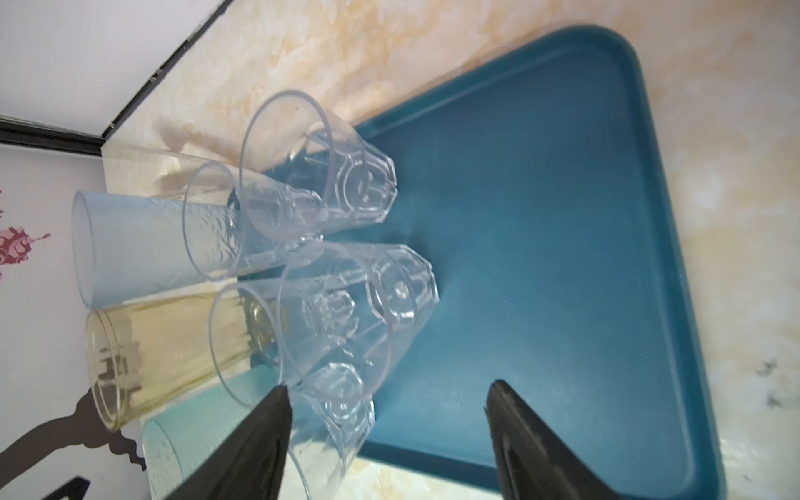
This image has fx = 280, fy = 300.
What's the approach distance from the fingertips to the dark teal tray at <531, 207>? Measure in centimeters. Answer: 11.3 centimeters
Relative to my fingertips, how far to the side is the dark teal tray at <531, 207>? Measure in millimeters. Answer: 92 millimeters to the right
